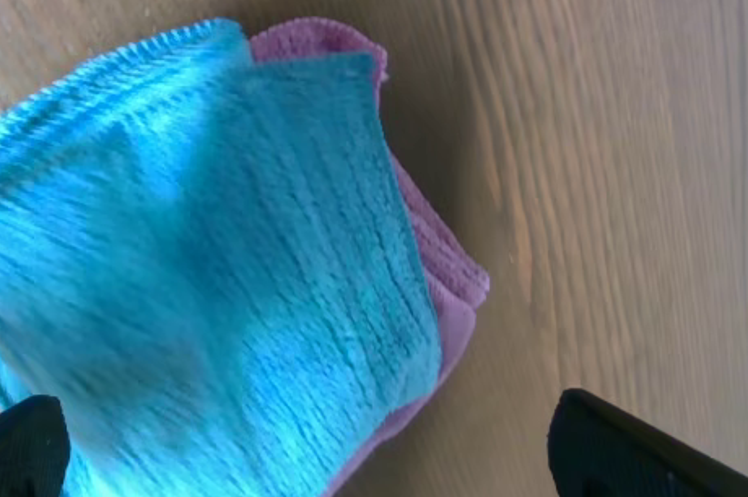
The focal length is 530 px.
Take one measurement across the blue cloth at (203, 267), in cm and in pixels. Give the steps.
Real span ≈ 14.4 cm
Opposite edges: (88, 64), (326, 483)
Span in pixels = √((326 - 88)² + (483 - 64)²) = 482 px
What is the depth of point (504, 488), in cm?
30.4
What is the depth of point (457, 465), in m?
0.282
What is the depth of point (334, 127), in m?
0.151
